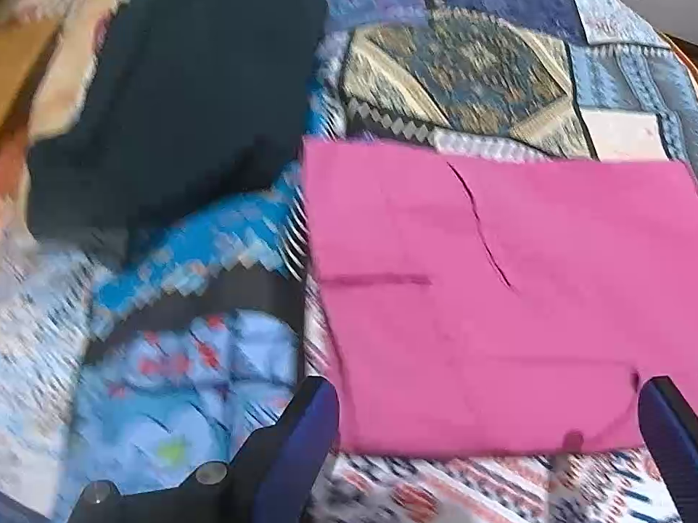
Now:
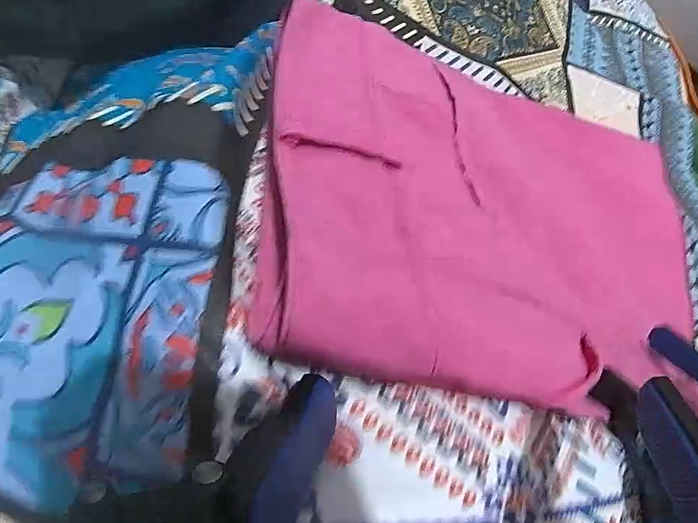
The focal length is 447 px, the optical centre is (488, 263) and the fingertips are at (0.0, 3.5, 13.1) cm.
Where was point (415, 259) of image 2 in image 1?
[456, 353]
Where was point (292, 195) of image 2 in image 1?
[342, 330]
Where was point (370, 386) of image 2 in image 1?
[433, 464]
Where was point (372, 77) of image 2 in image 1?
[392, 201]
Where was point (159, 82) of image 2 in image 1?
[212, 242]
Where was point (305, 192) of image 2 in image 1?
[353, 325]
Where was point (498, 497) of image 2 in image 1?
out of view
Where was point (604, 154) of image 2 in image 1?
[632, 188]
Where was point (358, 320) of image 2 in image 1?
[414, 417]
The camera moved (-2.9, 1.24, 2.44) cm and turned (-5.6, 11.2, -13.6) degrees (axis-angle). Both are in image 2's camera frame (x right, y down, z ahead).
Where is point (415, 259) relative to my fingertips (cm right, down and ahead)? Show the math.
Match in image 1: (456, 353)
Lens distortion: small
With the camera's turn undone = (456, 353) rotated by (5.6, -11.2, 13.6) degrees = (352, 290)
Disparity in x = 352 − 415 = -63 px
Pixels from centre = 352 − 488 = -136 px
Depth = (focal length × move right − pixels from centre × move ahead) / disparity = (447 × (-2.9) − (-136) × 2.44) / (-63) = (-1296.3 − (-331.84)) / (-63) = -964.46 / (-63) = 15.3 cm
Right of the camera = (x − centre x) × depth / focal length = (415 − 488) × 15.3 / 447 = -2.5 cm
Down from the camera = (y − centre y) × depth / focal length = (259 − 263) × 15.3 / 447 = -0.1 cm
From the fingertips = (right, down, depth) − fingertips = (-2.5, -0.1, 15.3) − (0.0, 3.5, 13.1) = (-2.5, -3.6, 2.2) cm
If I closed now, would that point be between the fingertips? no
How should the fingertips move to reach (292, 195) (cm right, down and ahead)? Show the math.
Match in image 1: (342, 330)
Lens distortion: too large to triangulate
Depth by eye ≈ 12.3 cm
Right of the camera ≈ -5.8 cm
Down from the camera ≈ -2.0 cm
From the fingertips = (right, down, depth) − fingertips = (-5.8, -2.0, 12.3) − (0.0, 3.5, 13.1) = (-5.8, -5.5, -0.8) cm
If I closed now, would that point be between the fingertips? no
